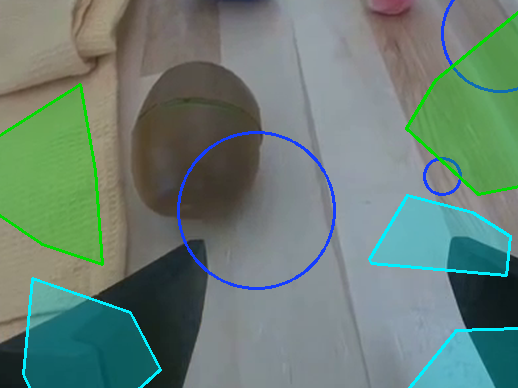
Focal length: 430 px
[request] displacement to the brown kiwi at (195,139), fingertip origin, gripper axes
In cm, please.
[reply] 4.4 cm left, then 1.6 cm up, then 5.4 cm forward
